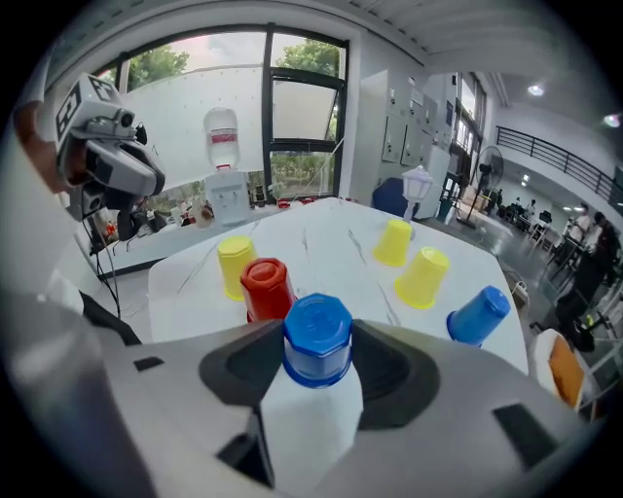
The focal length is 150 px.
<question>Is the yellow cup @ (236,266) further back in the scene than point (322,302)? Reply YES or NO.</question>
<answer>YES</answer>
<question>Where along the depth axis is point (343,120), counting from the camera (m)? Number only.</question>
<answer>1.458</answer>
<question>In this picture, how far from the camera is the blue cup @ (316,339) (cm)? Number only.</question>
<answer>9.8</answer>
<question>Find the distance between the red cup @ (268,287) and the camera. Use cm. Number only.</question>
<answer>12.1</answer>
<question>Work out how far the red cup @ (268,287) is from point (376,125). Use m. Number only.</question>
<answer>1.661</answer>
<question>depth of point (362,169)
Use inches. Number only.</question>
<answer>56.8</answer>
